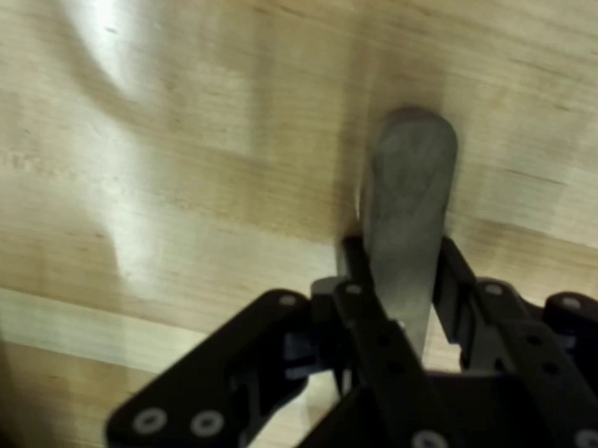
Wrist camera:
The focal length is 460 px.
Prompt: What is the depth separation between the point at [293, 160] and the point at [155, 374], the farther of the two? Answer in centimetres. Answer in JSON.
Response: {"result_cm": 4.1}

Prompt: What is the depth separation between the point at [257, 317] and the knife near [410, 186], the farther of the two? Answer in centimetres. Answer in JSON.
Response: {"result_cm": 3.0}

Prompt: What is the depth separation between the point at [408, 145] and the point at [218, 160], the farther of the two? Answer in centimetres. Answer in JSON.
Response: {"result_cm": 2.2}

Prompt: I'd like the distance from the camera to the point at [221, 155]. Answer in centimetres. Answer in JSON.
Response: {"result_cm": 15.8}

